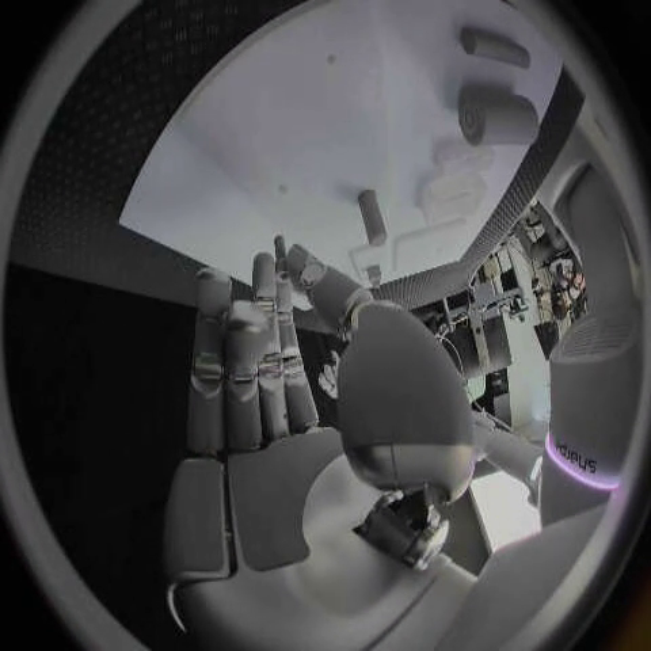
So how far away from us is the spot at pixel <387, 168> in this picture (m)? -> 0.12m, roughly.
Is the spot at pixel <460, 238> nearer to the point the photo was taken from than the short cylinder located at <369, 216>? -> no
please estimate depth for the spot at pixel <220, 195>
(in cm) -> I'd estimate 12cm.
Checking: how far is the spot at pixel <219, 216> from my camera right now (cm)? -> The depth is 14cm.
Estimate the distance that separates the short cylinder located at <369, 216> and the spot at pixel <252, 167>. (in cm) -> Straight line: 9cm.
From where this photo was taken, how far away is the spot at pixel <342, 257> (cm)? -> The spot at pixel <342, 257> sits about 24cm away.
